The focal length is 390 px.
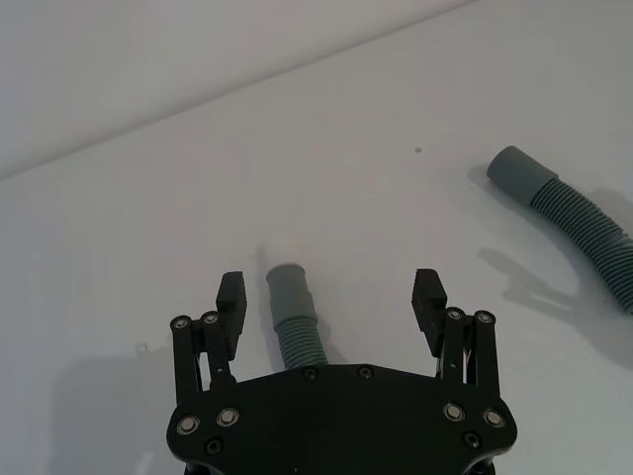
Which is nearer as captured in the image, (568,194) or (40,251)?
(568,194)

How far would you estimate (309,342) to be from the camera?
0.747 ft

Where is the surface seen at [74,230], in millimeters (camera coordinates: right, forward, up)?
(-204, 326, 7)

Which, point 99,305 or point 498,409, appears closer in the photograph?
point 498,409

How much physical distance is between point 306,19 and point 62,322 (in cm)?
34.9

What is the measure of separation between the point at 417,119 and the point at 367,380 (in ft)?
0.979

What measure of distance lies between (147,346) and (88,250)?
0.353 ft

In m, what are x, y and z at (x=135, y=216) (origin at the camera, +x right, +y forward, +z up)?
(-0.153, 0.327, 0.019)

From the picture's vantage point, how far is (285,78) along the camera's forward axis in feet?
1.340

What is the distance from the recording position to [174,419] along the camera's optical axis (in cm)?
10.3

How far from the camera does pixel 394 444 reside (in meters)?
0.097

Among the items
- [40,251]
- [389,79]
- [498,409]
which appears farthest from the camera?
[389,79]

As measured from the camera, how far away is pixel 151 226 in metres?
0.319

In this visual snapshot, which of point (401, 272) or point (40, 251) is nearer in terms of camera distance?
point (401, 272)

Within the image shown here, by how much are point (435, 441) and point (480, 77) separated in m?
0.382

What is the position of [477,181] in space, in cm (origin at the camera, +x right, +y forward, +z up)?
(12.9, 31.0, 4.6)

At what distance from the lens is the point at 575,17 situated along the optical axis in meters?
0.429

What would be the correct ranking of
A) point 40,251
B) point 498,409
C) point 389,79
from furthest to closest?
1. point 389,79
2. point 40,251
3. point 498,409

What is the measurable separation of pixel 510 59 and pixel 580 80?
68 mm

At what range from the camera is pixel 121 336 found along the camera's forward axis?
0.875 feet

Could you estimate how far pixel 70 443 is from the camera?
0.754 feet

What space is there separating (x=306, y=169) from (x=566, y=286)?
21.2cm

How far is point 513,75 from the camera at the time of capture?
0.381 metres
